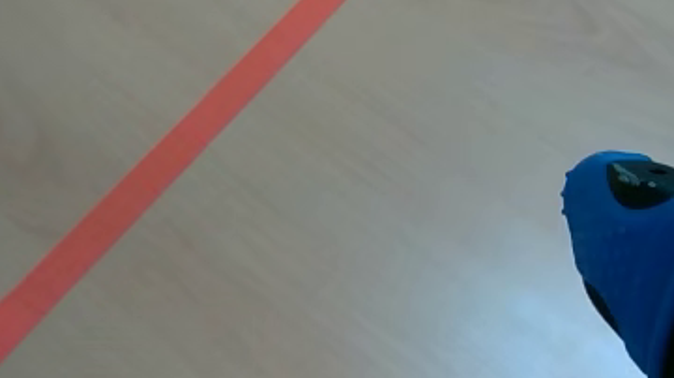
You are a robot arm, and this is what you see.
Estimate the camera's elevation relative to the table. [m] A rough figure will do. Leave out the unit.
0.31

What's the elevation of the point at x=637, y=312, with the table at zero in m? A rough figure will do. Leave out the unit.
0.22

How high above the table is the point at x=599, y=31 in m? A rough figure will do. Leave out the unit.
0.00

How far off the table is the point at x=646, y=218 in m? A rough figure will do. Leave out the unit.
0.23

